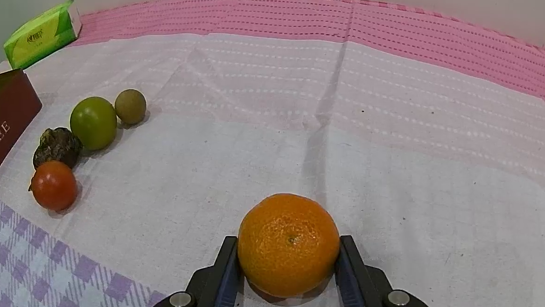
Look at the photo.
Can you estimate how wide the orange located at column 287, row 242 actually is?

40 millimeters

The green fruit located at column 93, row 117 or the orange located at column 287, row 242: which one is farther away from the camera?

The green fruit

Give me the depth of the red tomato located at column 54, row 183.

125 millimeters

